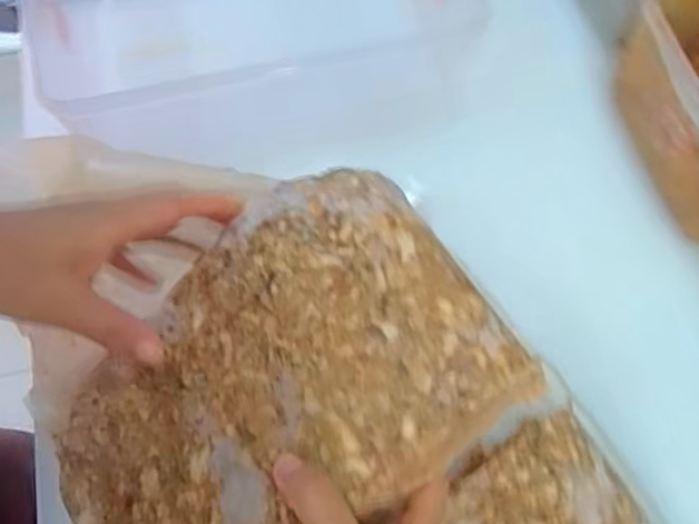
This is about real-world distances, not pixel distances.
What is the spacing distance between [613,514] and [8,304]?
0.35 meters

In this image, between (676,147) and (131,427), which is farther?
(676,147)

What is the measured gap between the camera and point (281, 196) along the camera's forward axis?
0.36m

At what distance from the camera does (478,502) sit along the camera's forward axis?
38.7 cm

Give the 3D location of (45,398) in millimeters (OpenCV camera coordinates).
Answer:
(-202, 90, 443)

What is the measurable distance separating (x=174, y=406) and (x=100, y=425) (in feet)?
0.20

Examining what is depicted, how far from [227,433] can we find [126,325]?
0.244 ft

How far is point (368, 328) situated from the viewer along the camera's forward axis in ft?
1.02

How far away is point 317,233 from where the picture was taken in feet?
1.09

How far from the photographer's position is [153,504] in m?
0.35

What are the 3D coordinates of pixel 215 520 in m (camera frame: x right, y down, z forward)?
(-0.067, 0.128, 0.333)

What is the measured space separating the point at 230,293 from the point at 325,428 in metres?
0.09

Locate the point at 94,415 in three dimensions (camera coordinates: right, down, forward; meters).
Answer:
(-0.149, 0.089, 0.389)

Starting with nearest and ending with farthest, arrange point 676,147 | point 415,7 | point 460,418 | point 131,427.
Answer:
point 460,418, point 131,427, point 676,147, point 415,7

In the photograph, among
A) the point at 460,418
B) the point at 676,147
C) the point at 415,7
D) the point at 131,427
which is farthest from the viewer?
the point at 415,7

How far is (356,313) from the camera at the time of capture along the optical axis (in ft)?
1.03

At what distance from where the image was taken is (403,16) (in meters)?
0.61

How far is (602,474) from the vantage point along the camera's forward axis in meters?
0.41

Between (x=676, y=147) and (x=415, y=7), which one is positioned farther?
(x=415, y=7)

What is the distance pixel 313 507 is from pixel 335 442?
0.03m

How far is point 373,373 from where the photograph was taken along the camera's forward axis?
304mm
